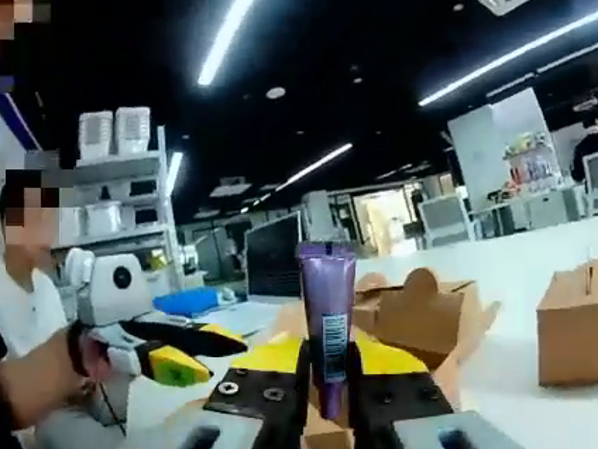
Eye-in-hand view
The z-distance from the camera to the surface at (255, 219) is 595.9 centimeters.
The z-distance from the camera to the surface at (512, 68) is 311.0 centimeters.
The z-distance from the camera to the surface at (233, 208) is 587.2 centimeters.
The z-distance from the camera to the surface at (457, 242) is 253.5 centimeters.
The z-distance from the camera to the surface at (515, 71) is 317.7 centimeters.
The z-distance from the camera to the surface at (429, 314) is 21.2 centimeters.
